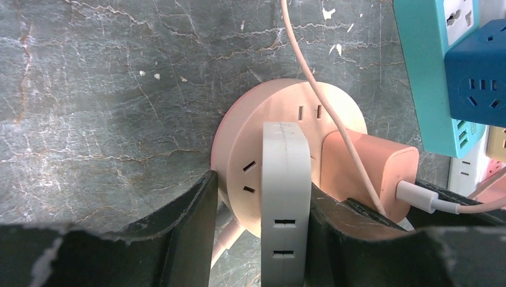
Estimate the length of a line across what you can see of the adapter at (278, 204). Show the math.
Actual size ≈ 1.7 cm
Endpoints: (260, 204), (309, 204)
Size in the image = 309 - 260 = 49 px
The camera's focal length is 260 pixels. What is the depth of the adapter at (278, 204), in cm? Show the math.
Depth = focal length * actual size / size in the image = 260 * 1.7 / 49 = 9.0 cm
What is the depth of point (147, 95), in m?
0.133
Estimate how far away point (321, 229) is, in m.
0.079
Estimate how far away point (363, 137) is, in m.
0.139
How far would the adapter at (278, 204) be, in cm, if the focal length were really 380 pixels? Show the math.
Depth = focal length * actual size / size in the image = 380 * 1.7 / 49 = 13.2 cm
